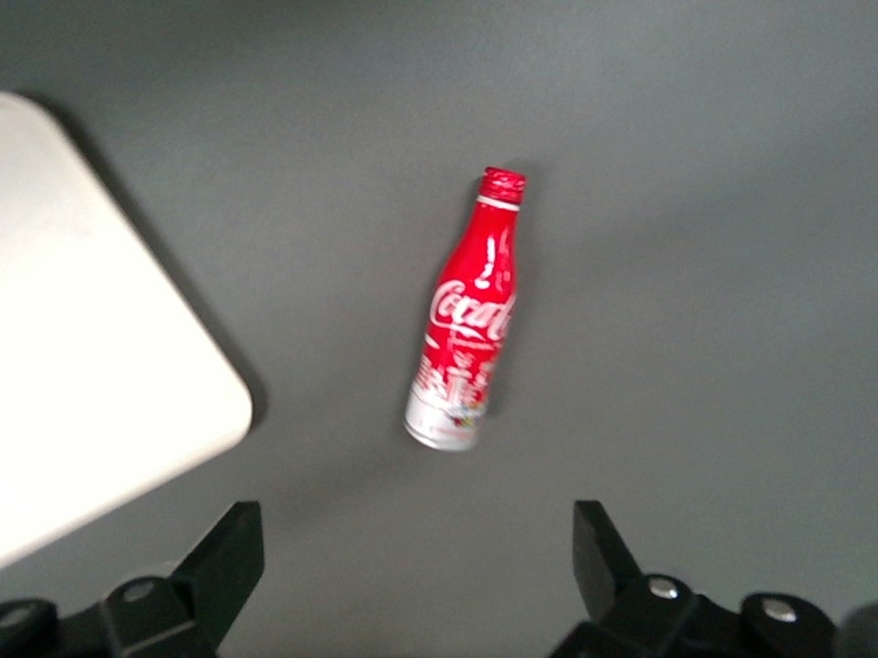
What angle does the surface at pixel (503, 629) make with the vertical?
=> roughly 90 degrees
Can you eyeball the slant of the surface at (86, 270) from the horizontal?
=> roughly 1 degree
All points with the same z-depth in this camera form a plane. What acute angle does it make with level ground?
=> roughly 18 degrees
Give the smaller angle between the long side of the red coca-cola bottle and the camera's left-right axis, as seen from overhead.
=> roughly 77 degrees
